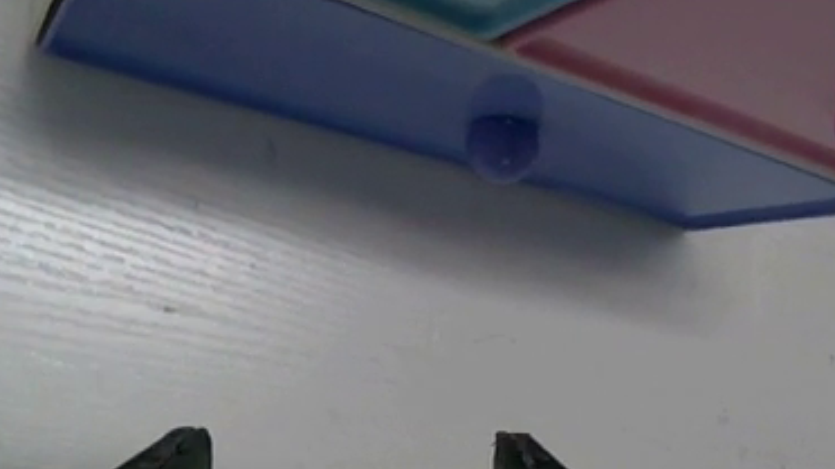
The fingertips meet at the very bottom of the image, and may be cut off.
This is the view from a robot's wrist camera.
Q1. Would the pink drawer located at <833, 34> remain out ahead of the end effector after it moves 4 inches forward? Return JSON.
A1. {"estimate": false}

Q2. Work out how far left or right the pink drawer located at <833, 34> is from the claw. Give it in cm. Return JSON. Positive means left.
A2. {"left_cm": -8.5}

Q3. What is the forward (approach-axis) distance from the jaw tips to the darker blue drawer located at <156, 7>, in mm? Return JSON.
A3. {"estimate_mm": 84}

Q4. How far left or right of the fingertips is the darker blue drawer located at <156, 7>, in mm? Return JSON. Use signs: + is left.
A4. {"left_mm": 41}

